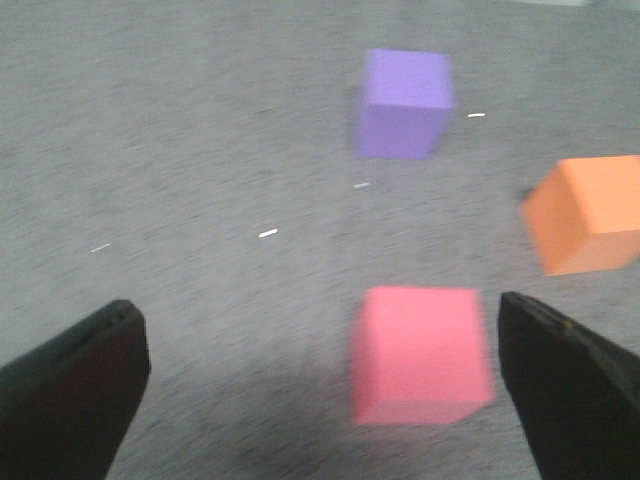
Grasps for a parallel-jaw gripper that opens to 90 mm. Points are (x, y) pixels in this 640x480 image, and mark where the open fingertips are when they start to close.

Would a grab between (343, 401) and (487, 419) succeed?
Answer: Yes

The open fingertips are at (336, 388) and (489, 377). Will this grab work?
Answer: Yes

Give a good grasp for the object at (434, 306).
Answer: [[337, 350], [487, 366]]

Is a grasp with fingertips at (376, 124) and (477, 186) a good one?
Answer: No

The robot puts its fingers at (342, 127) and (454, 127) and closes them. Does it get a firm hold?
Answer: Yes

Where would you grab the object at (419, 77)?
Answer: [[350, 87], [451, 134]]

